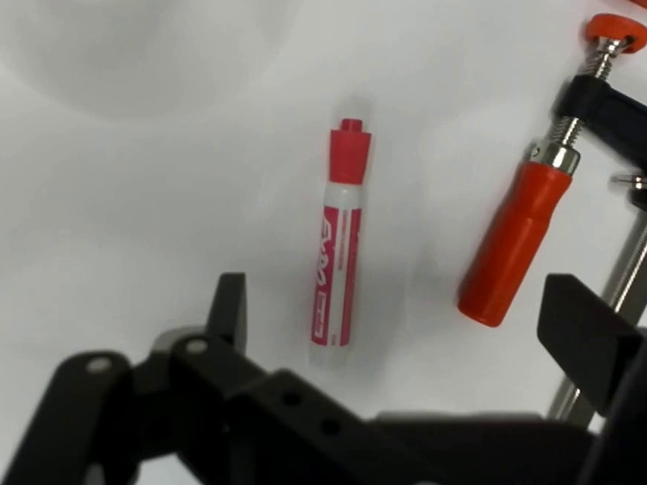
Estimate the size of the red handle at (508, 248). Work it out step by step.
Real span: about 8.1 cm
Edge pixels: (474, 318), (550, 165)
Span in the image = sqrt((550 - 474)^2 + (318 - 165)^2) = 171 px
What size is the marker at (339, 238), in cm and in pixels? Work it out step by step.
Real span: about 12.0 cm
Edge pixels: (326, 367), (352, 119)
Span in the image = sqrt((352 - 326)^2 + (367 - 119)^2) = 249 px
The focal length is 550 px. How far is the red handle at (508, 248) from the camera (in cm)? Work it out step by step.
Distance from the camera = focal length * real span / span in the image = 550 * 8.1 / 171 = 26.1 cm
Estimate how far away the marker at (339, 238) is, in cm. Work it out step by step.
Distance from the camera = focal length * real span / span in the image = 550 * 12.0 / 249 = 26.5 cm
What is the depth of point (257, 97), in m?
0.243
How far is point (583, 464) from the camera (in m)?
0.076
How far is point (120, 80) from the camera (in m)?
0.231
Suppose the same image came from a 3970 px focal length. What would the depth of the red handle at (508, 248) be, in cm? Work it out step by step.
Distance from the camera = focal length * real span / span in the image = 3970 * 8.1 / 171 = 188.1 cm
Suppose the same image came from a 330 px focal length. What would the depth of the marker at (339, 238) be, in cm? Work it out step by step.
Distance from the camera = focal length * real span / span in the image = 330 * 12.0 / 249 = 15.9 cm
